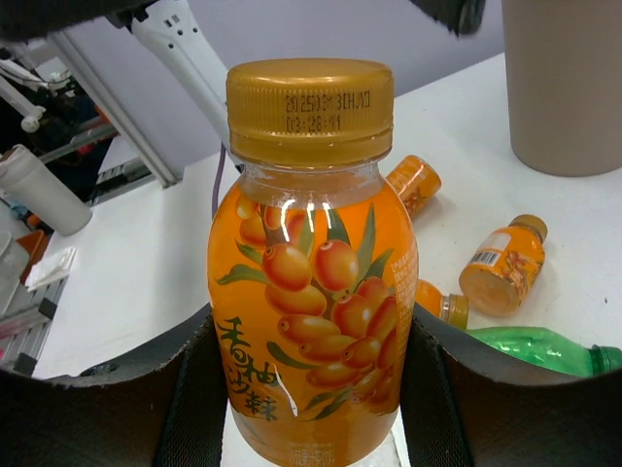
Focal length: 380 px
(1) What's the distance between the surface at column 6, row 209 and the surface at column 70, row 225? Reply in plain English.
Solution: The 3D distance between the surface at column 6, row 209 and the surface at column 70, row 225 comes to 1.801 metres.
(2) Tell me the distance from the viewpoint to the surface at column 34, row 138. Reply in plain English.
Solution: Relative to the camera, the surface at column 34, row 138 sits at a depth of 1.313 metres.
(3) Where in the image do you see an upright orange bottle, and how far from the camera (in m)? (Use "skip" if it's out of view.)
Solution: column 311, row 282, 0.086 metres
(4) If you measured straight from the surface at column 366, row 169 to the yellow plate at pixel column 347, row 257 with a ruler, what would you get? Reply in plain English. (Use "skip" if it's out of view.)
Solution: skip
